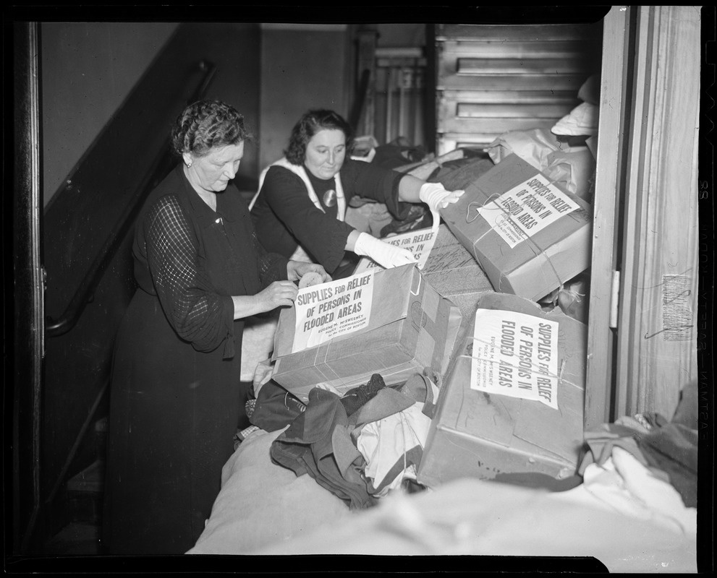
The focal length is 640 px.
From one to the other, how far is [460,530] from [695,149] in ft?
3.65

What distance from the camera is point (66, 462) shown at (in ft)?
7.78

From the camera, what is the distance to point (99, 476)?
2.56m

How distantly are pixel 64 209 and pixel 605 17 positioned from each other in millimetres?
1822

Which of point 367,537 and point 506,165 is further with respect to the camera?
point 506,165

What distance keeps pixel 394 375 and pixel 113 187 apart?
4.87 feet

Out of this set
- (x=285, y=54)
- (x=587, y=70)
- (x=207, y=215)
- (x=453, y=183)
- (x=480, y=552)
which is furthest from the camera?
(x=285, y=54)

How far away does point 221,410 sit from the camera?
2.05 meters

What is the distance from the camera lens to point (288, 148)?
2.43m

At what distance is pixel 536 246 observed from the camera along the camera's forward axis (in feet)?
5.98

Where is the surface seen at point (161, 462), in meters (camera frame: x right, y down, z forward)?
(-0.62, 0.55, 2.01)

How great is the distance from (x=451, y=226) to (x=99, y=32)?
132 cm

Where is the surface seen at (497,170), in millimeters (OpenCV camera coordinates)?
(463, -397, 2117)

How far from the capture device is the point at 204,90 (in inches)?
129

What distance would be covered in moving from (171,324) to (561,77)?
236cm

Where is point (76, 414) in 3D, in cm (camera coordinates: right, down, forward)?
(-109, 48, 245)

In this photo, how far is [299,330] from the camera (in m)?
1.80

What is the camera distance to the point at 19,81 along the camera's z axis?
1.73m

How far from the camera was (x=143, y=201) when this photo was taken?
2.63 m

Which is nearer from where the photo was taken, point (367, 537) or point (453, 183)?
point (367, 537)

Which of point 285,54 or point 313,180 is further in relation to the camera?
point 285,54

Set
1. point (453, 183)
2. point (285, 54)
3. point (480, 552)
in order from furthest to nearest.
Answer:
point (285, 54) → point (453, 183) → point (480, 552)

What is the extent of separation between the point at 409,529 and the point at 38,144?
1.45m
